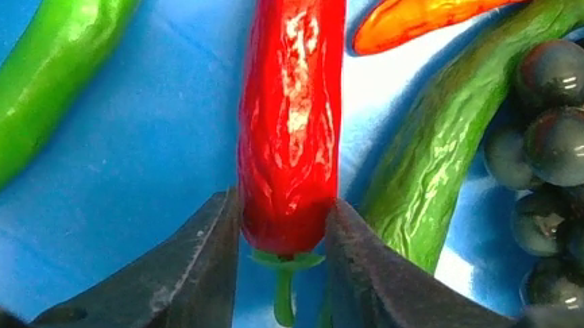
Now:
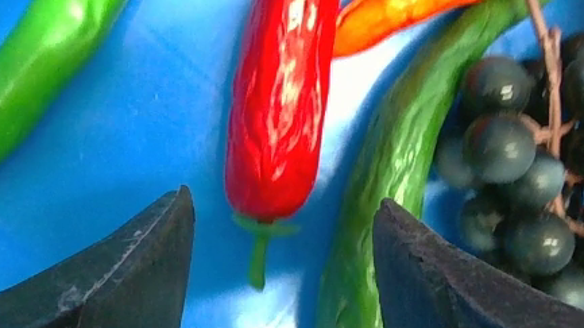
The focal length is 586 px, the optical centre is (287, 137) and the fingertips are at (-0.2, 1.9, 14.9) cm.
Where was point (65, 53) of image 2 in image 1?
[80, 54]
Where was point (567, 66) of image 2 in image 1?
out of view
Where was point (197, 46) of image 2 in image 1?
[220, 38]
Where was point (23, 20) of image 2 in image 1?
[35, 21]
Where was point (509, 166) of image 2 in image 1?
[579, 169]
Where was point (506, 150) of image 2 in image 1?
[577, 152]
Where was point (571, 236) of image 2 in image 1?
out of view
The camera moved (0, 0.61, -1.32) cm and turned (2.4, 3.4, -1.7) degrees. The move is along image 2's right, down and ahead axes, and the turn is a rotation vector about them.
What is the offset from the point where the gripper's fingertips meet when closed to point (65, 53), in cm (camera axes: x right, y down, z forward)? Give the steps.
Same point in image 1: (80, 54)
Lens distortion: small
Corrected for the turn = (80, 54) rotated by (-2.4, -3.4, 1.7) degrees = (43, 71)
Disparity in x = 43 − 65 = -22 px
Pixels from centre = 43 − 287 = -244 px
Depth = (focal length × move right − pixels from centre × move ahead) ÷ disparity = (586 × 0 − (-244) × (-1.32)) ÷ (-22) = (0 − 322.08) ÷ (-22) = -322.08 ÷ (-22) = 14.6 cm
Right of the camera = (x − centre x) × depth ÷ focal length = (65 − 287) × 14.6 ÷ 586 = -5.5 cm
Down from the camera = (y − centre y) × depth ÷ focal length = (53 − 137) × 14.6 ÷ 586 = -2.1 cm
From the fingertips = (right, down, depth) − fingertips = (-5.5, -2.1, 14.6) − (-0.2, 1.9, 14.9) = (-5.3, -4.0, -0.3) cm
Would the fingertips close on that exact spot? no
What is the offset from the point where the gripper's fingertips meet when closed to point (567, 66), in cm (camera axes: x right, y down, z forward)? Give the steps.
Same point in image 1: out of view, so can't triangulate
Depth ≈ 16.8 cm
Right of the camera = (x − centre x) × depth ÷ focal length = (567 − 287) × 16.8 ÷ 586 = 8.0 cm
Down from the camera = (y − centre y) × depth ÷ focal length = (66 − 137) × 16.8 ÷ 586 = -2.0 cm
From the fingertips = (right, down, depth) − fingertips = (8.0, -2.0, 16.8) − (-0.2, 1.9, 14.9) = (8.2, -3.9, 1.9) cm
Would the fingertips close on that exact spot? no
